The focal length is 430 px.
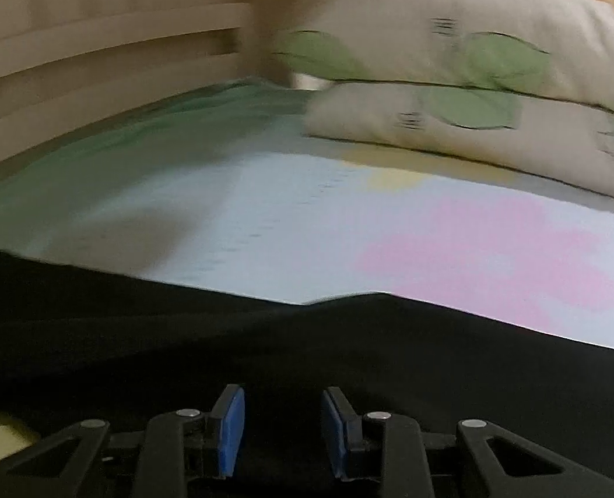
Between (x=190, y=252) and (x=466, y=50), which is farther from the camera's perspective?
(x=466, y=50)

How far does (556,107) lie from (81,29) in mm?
806

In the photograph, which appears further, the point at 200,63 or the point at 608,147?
the point at 200,63

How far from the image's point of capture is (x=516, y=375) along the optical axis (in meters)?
0.23

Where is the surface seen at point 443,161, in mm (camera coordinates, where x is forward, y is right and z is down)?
(584, 192, -126)

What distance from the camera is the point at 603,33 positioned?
40.7 cm

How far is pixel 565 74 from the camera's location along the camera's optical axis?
45.0 cm

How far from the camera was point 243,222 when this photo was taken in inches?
17.55

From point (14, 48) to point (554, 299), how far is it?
0.85m

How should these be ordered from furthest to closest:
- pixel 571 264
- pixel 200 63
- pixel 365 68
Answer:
pixel 200 63, pixel 365 68, pixel 571 264

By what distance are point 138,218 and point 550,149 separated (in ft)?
1.70

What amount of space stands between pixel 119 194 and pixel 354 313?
1.336 feet

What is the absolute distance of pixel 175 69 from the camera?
88.2 cm

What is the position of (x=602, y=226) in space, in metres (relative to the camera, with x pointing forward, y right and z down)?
(0.410, 0.334, -0.034)

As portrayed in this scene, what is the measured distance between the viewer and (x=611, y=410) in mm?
200

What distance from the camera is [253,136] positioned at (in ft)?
2.37

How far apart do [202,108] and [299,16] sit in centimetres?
39.8

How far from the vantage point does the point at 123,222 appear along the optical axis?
0.47 m

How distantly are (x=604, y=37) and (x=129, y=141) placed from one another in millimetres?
797

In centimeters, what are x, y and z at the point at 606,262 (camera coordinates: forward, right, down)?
(34.9, 29.0, 0.5)

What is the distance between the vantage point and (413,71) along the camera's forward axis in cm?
55.8

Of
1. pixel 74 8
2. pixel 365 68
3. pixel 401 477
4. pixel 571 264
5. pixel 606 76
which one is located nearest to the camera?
pixel 401 477

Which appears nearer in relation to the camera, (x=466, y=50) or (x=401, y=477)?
(x=401, y=477)
